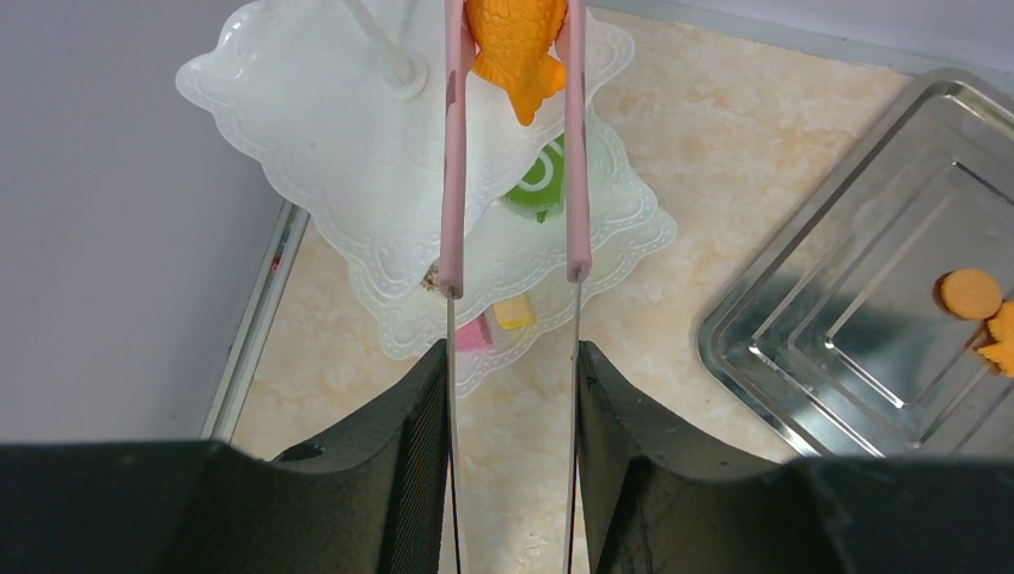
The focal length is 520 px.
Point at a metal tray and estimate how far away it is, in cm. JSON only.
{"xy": [836, 347], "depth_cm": 43.3}
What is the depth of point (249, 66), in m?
0.223
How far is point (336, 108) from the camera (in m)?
0.221
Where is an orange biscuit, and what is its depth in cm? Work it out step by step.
Location: (970, 287)
Opposite edges: (971, 269), (971, 318)
Span in pixels = 318 − 269 = 49 px
Physical span ≈ 4.1 cm
Depth = focal length × physical span ÷ span in pixels = 520 × 4.1 ÷ 49 = 43.5 cm
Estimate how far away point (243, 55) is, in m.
0.224
